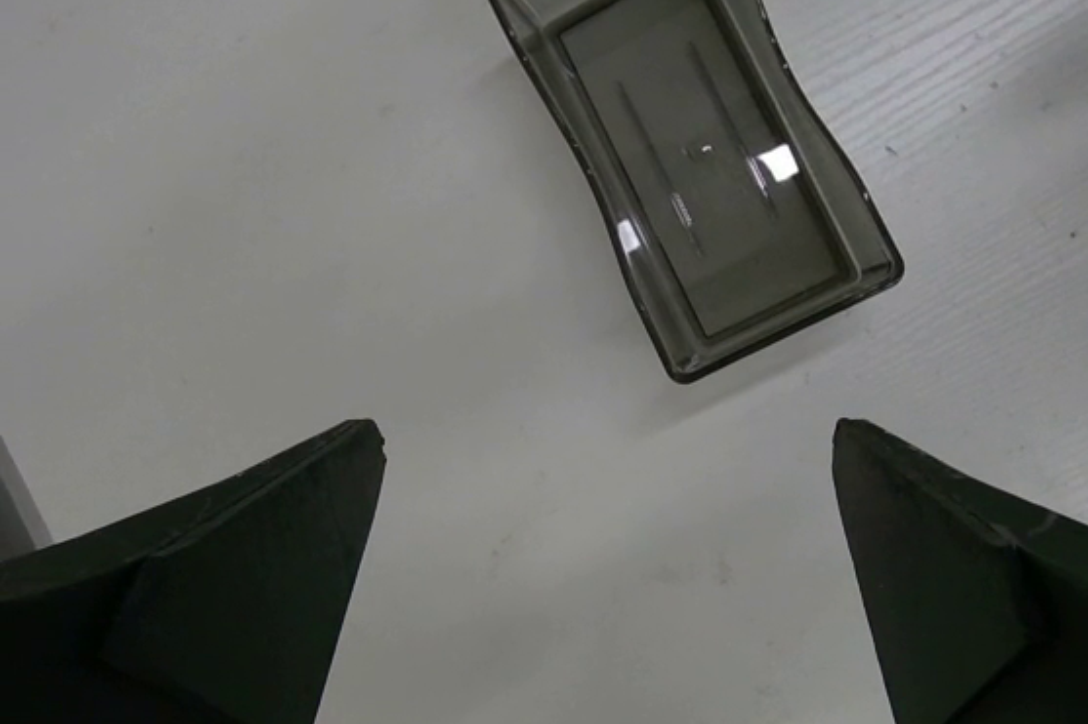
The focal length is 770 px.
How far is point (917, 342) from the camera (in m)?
0.291
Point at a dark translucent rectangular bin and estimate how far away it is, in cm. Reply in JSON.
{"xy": [745, 223], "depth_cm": 30.0}
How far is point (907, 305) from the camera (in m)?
0.292
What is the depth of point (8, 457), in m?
0.364
